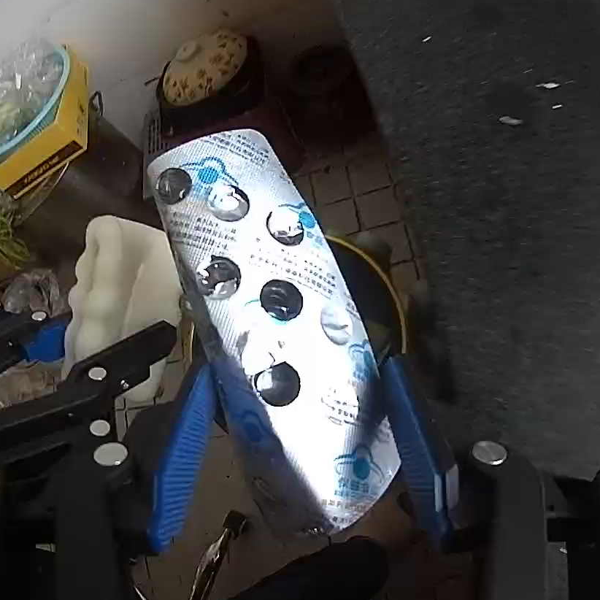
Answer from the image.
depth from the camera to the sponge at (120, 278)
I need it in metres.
About 0.171 metres.

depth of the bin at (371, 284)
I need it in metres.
About 0.471 metres.

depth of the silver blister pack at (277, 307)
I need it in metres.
About 0.113 metres.

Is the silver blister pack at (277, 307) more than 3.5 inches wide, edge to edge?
No.

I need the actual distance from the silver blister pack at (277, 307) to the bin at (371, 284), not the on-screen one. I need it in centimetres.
About 36.7 centimetres.

